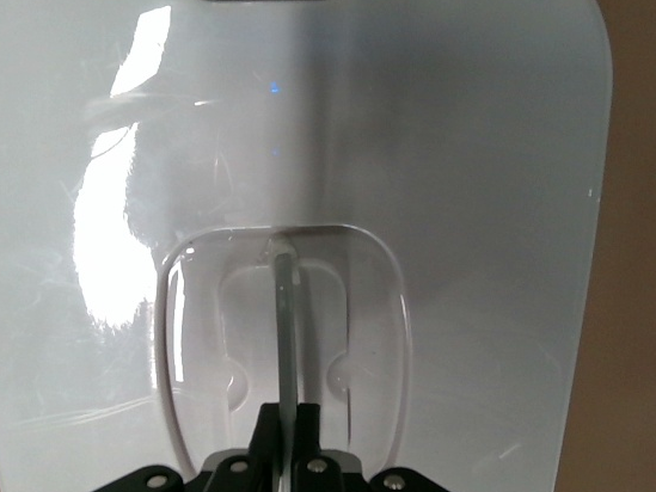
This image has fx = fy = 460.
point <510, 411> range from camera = 249 mm
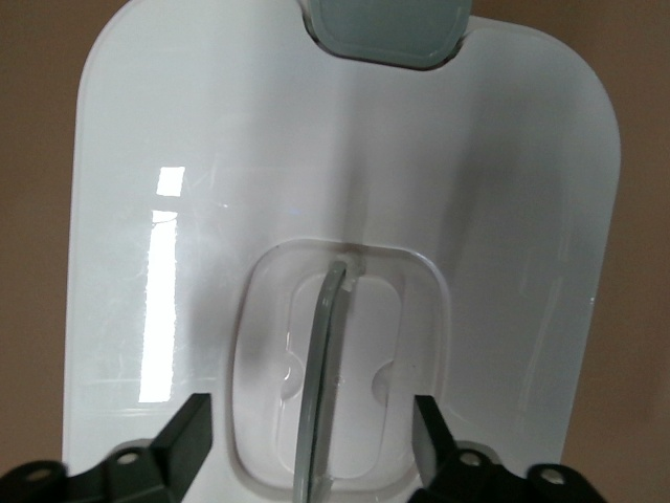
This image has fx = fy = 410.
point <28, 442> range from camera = 314 mm
